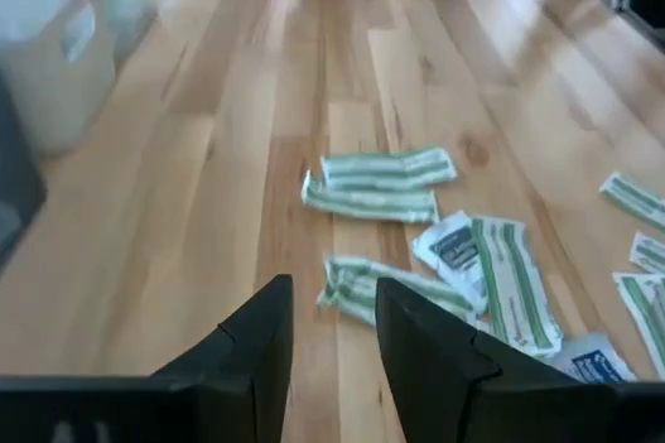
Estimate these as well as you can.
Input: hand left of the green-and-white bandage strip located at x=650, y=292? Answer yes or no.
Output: yes
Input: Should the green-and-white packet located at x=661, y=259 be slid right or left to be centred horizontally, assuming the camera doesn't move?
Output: left
